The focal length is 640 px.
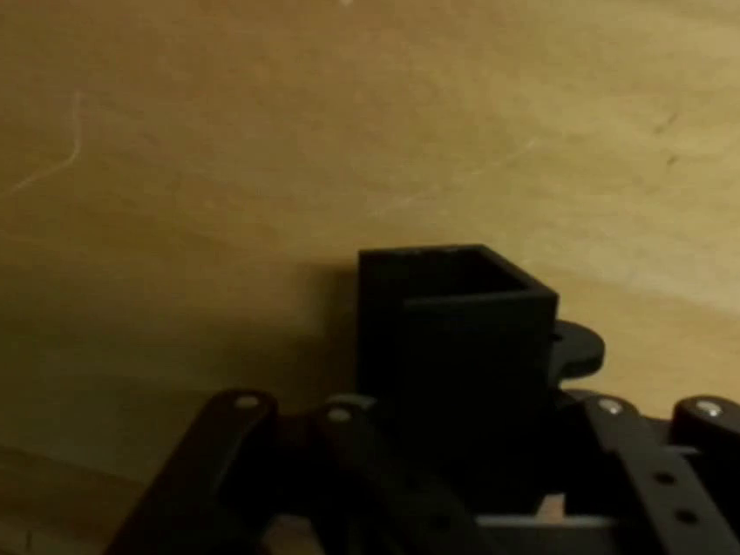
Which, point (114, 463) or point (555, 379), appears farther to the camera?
point (114, 463)

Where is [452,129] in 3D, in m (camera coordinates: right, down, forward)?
(0.019, -0.034, 0.149)

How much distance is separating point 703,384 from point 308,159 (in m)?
0.114

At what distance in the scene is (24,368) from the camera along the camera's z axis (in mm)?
181

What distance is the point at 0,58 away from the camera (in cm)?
15.4

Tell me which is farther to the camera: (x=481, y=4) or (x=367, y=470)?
(x=481, y=4)

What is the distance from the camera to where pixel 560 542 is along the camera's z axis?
0.301 feet

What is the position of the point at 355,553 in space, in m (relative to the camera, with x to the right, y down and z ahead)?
(-0.003, 0.046, 0.106)

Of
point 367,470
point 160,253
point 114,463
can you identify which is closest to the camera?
point 367,470

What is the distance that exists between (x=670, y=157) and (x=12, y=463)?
201 mm

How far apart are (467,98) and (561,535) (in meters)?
0.095

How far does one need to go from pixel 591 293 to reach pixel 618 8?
0.211ft

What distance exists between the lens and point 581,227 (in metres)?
0.154

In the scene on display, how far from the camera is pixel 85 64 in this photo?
152 millimetres

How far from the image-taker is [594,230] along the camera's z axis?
15.4cm

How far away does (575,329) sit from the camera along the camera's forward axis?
0.523ft

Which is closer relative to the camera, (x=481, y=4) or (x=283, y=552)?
(x=481, y=4)

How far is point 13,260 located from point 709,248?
0.580 feet

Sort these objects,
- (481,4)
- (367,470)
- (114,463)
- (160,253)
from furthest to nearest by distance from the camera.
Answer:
(114,463), (160,253), (481,4), (367,470)

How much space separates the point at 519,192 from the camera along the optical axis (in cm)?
15.2

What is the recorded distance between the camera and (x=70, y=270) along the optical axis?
0.170 metres

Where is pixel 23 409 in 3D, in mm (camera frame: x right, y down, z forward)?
(-102, 39, 185)
